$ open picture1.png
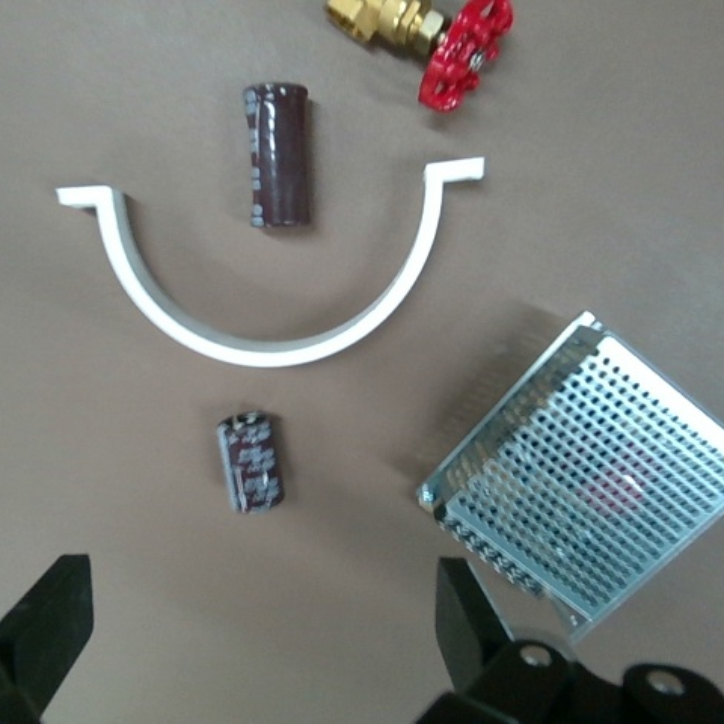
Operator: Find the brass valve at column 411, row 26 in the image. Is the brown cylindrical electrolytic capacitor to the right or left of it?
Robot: left
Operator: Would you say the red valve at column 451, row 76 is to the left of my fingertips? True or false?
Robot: false
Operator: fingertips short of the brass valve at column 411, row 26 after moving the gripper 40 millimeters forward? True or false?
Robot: true
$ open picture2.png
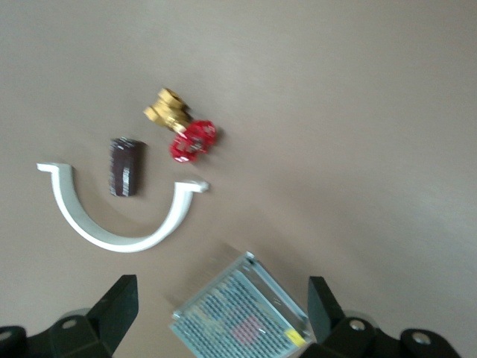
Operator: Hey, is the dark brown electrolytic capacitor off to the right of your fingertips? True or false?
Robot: false
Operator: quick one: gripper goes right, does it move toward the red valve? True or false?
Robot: false
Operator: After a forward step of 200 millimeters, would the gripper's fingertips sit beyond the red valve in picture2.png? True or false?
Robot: true
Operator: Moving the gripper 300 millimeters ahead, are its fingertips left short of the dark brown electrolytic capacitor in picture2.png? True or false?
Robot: false
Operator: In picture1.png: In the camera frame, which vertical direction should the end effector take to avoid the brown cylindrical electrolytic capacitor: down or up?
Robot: down
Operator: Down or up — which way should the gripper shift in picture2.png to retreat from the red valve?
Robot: down
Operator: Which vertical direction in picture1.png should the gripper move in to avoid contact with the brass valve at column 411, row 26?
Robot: down
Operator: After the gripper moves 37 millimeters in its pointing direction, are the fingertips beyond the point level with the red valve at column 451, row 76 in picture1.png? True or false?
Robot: false
